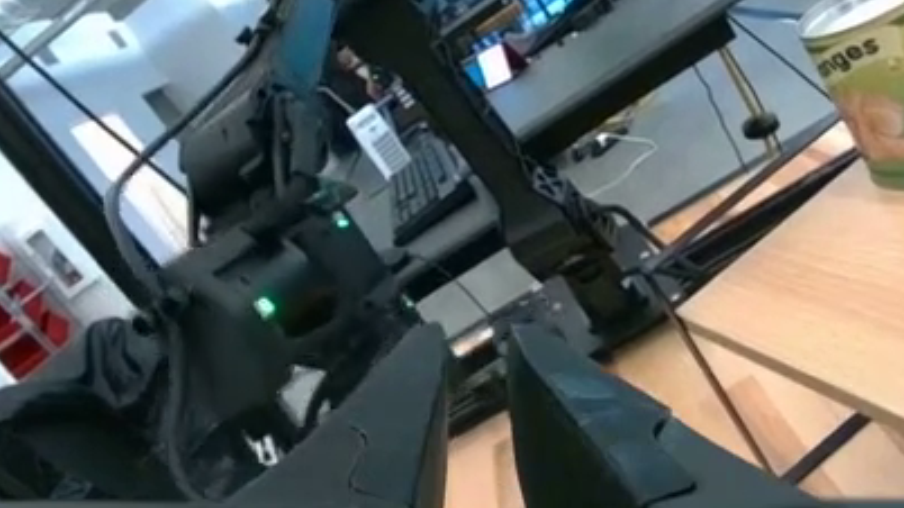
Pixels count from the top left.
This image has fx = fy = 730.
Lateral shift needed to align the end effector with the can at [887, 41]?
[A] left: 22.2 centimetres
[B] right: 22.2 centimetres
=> B
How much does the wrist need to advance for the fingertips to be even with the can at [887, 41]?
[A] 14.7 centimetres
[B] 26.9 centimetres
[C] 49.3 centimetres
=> B
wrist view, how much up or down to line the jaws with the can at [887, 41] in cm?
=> Up: 1.5 centimetres.
